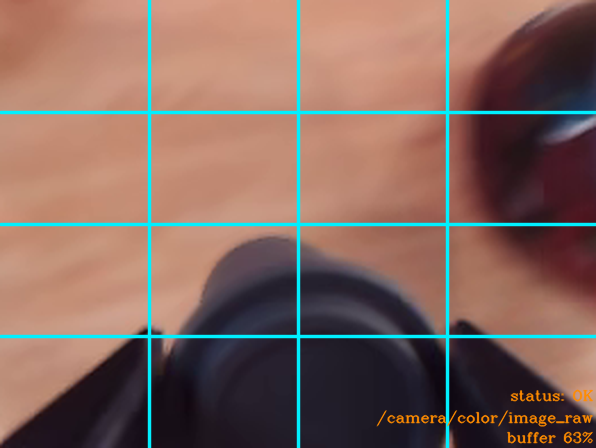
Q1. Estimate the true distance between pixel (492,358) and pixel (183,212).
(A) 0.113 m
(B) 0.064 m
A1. A

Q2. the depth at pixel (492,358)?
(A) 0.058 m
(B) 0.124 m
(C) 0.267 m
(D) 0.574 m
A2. B

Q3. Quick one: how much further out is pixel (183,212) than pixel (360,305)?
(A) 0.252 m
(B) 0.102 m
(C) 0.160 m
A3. B

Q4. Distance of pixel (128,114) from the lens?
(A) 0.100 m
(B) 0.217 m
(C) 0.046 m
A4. B

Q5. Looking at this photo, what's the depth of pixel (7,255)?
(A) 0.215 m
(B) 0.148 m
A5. A

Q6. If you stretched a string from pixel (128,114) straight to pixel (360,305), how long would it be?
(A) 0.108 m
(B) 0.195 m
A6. A

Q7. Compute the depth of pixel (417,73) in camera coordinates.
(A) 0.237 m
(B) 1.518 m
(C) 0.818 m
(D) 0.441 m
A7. A

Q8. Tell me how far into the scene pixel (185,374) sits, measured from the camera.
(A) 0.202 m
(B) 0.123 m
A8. B

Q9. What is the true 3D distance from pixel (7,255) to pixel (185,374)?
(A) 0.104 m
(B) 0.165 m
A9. A

